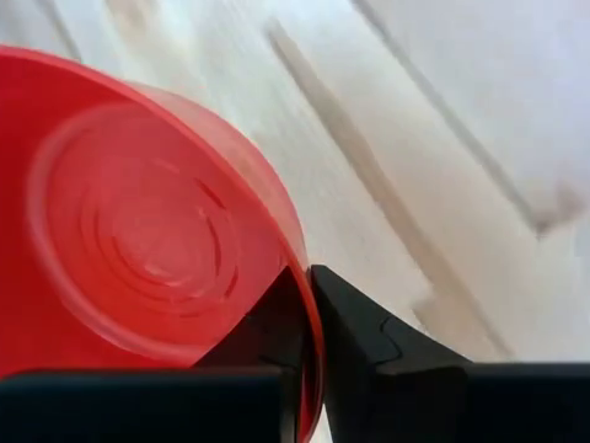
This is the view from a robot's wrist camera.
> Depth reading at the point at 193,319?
13.5 cm.
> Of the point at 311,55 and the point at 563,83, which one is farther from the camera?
The point at 311,55.
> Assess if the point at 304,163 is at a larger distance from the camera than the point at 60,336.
Yes.
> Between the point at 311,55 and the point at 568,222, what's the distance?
13.1 cm.
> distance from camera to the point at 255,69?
21.5 cm.
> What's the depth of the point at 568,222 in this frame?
14.4 cm.
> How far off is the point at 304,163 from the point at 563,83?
10.8 cm.
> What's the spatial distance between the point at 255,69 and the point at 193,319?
14.1 cm.
